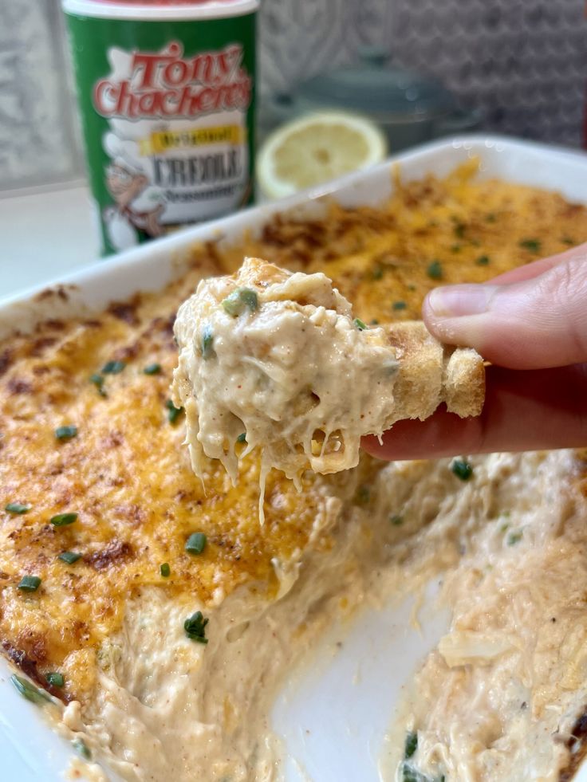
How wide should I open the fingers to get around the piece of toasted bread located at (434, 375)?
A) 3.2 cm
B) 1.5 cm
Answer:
A
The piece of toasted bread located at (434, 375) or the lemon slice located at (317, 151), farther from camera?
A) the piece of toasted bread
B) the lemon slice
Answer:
B
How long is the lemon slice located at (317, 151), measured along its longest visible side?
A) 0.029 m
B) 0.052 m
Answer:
B
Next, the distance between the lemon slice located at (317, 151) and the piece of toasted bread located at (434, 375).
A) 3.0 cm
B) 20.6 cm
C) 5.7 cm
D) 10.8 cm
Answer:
B
